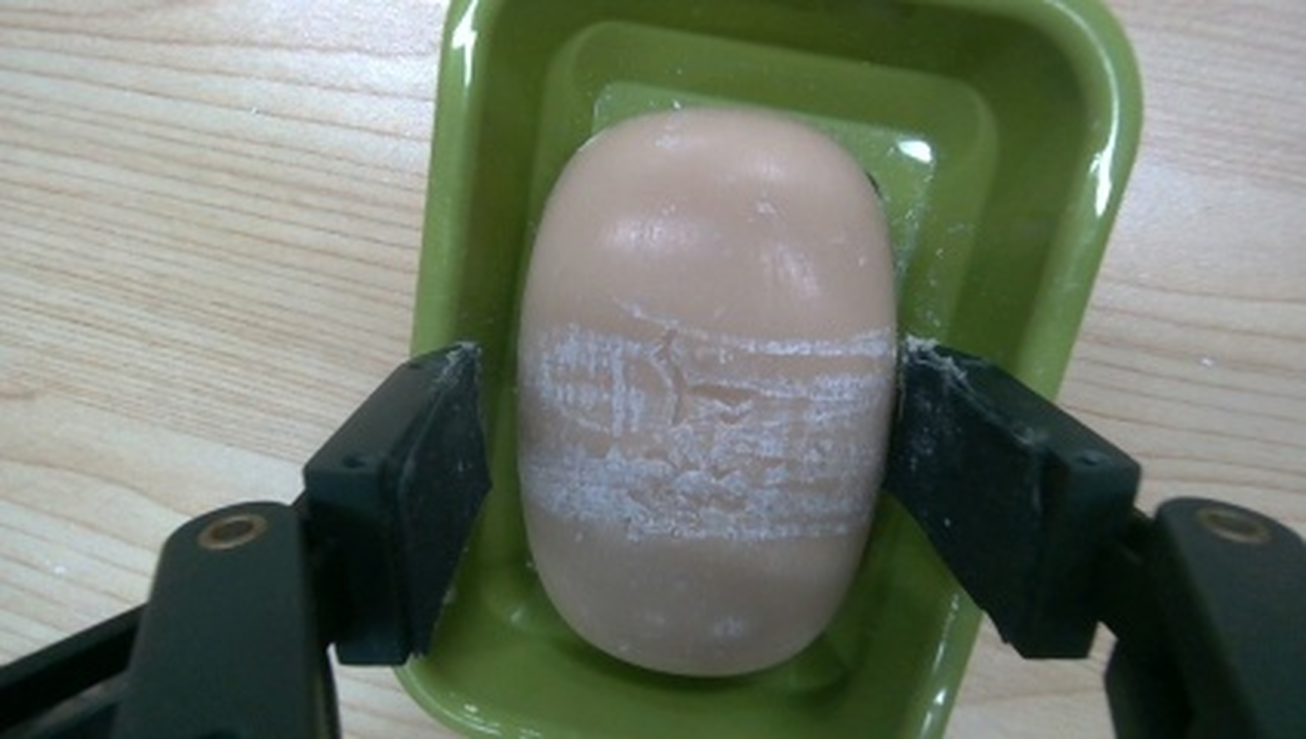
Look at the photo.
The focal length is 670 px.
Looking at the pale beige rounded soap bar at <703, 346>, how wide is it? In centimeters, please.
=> 4.5 cm
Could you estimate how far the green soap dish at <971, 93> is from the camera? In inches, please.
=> 4.1 in
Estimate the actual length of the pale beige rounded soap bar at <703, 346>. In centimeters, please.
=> 7.0 cm
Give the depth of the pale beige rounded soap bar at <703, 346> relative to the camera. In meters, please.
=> 0.076 m
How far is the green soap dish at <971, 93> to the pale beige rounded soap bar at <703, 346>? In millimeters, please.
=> 67 mm
